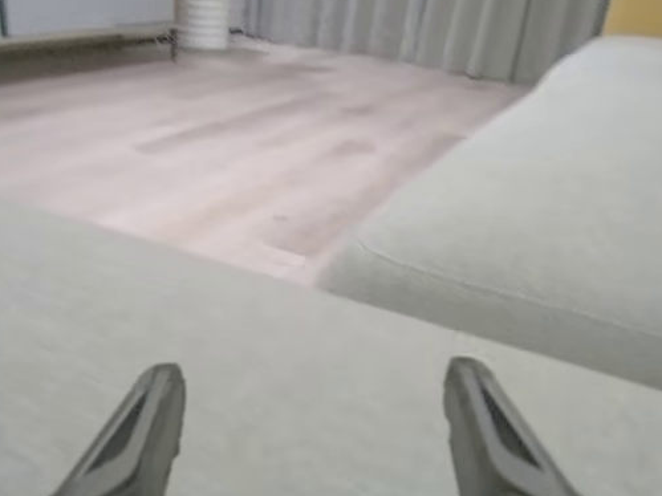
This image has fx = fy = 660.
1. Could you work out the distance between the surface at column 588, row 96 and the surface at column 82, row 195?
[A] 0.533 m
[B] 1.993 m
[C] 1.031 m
[C]
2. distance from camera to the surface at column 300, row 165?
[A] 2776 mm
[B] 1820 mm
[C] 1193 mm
[B]
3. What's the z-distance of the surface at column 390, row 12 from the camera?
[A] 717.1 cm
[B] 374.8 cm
[B]
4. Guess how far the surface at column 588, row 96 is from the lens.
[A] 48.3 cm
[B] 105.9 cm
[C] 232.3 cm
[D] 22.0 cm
[B]
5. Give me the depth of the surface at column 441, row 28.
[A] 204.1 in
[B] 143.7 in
[B]
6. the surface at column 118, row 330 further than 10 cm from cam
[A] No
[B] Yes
[B]
